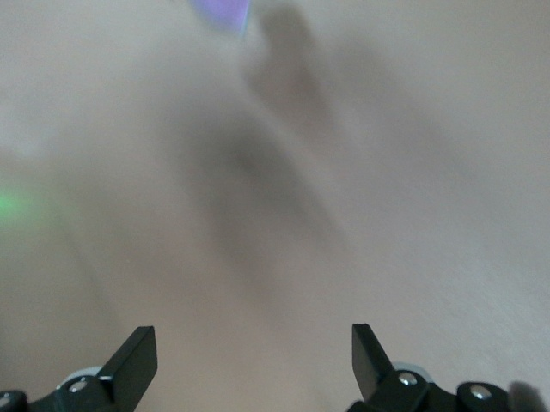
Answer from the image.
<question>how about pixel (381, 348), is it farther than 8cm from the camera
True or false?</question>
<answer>true</answer>
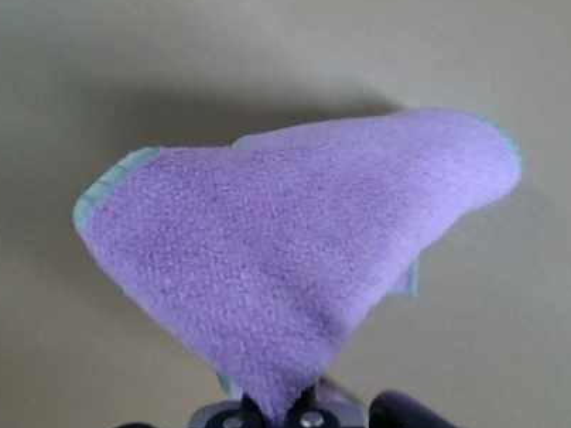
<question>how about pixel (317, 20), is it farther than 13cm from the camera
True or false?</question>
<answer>true</answer>
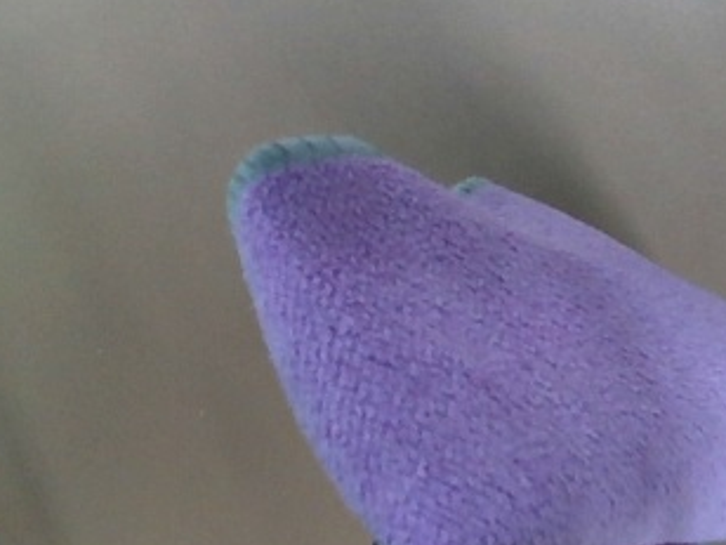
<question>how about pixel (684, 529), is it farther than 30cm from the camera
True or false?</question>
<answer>false</answer>
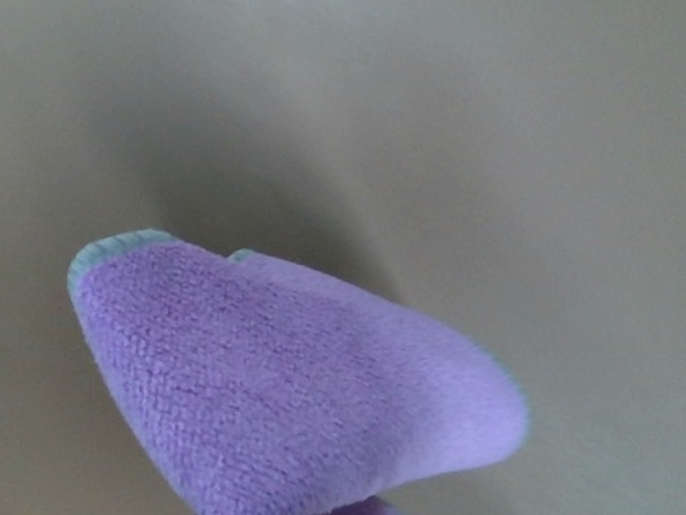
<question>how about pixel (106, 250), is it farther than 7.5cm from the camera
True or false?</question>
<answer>true</answer>
